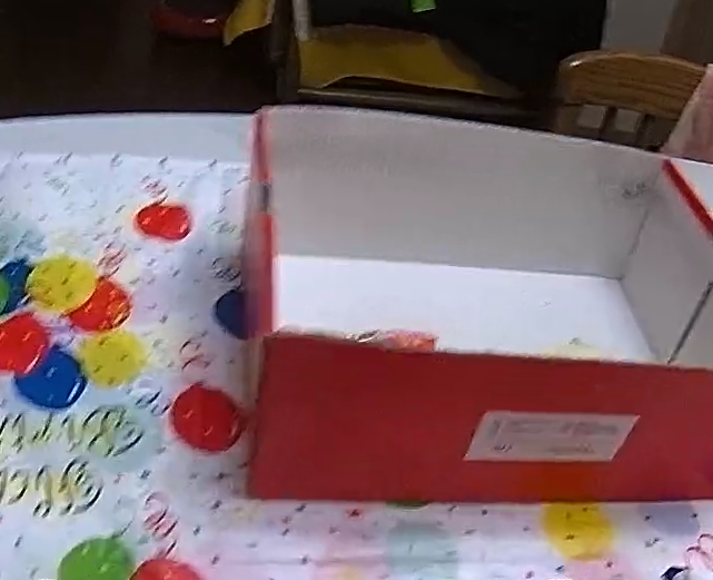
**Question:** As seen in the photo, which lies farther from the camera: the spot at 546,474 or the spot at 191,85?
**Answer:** The spot at 191,85

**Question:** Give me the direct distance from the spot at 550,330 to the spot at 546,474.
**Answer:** 15.6cm

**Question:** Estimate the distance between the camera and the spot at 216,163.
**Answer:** 64.9cm

